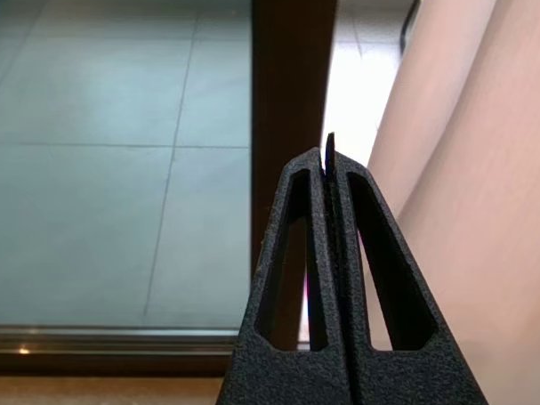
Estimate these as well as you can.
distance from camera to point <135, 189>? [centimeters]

75.9 centimeters

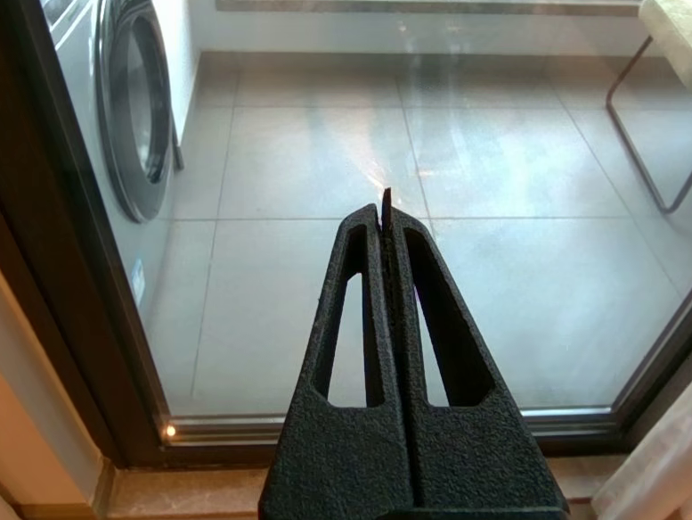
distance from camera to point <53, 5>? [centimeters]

50.6 centimeters

